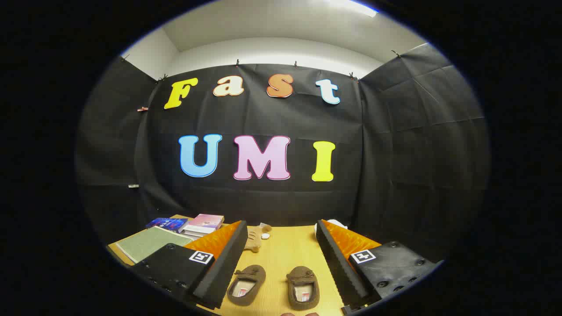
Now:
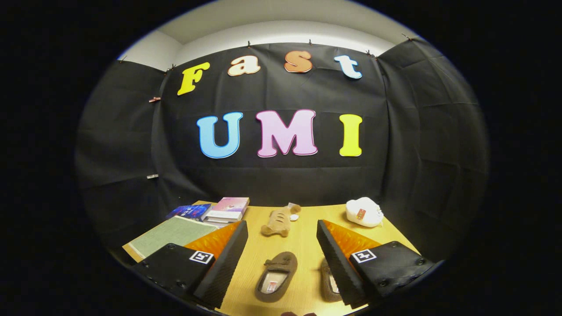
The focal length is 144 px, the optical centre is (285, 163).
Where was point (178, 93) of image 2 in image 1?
[165, 106]
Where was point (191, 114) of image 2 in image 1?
[174, 130]
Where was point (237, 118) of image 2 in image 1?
[216, 140]
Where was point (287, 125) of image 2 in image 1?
[262, 151]
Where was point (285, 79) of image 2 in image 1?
[265, 104]
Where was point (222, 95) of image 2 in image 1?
[205, 115]
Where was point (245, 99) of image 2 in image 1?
[226, 121]
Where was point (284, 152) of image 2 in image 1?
[258, 176]
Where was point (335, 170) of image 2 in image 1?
[306, 194]
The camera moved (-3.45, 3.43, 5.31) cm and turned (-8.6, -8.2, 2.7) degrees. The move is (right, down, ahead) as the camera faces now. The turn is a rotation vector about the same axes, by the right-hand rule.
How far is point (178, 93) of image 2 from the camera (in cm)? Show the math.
Same point in image 1: (165, 106)
Lens distortion: too large to triangulate
Estimated depth: about 77.7 cm
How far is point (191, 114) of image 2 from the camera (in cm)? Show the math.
Same point in image 1: (174, 130)
Lens distortion: too large to triangulate
Estimated depth: about 80.8 cm
